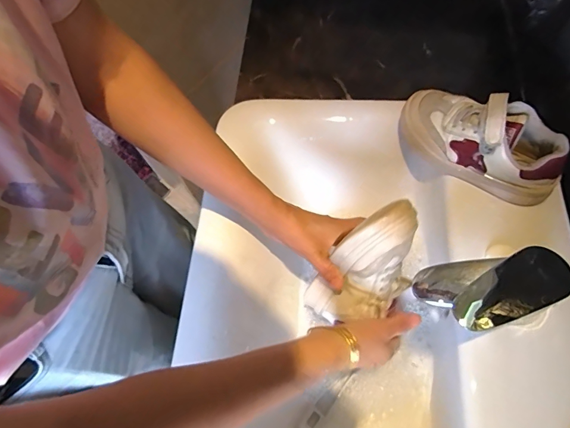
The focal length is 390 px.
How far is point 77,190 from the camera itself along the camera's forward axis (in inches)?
9.95

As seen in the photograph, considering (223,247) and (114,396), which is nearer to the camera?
(114,396)

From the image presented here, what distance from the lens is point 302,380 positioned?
1.031 ft

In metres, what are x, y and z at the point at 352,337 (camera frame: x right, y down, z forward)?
(0.061, 0.112, 0.350)

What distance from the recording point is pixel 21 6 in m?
0.226

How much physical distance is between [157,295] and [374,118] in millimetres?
428

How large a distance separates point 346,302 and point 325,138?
0.235 metres

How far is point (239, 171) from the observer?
1.301ft

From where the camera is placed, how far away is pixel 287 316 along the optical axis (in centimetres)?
50.2

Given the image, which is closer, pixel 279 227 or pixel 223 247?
pixel 279 227

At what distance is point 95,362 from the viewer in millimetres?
408

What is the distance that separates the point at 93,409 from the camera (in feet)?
0.834

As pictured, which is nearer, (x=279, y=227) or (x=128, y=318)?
(x=279, y=227)

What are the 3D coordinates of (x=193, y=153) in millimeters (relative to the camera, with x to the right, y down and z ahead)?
(-87, -58, 371)

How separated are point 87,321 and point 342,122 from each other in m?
0.390

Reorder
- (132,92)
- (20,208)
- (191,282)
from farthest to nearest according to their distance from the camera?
(191,282) > (132,92) > (20,208)

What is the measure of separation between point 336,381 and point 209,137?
335mm

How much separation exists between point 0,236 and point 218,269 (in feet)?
0.921

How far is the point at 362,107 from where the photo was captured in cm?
53.6

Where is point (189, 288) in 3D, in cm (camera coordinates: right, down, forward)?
(-10.8, 8.4, 44.4)

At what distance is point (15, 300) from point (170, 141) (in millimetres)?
191

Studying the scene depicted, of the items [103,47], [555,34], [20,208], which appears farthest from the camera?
[555,34]

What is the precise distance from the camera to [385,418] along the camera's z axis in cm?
46.9
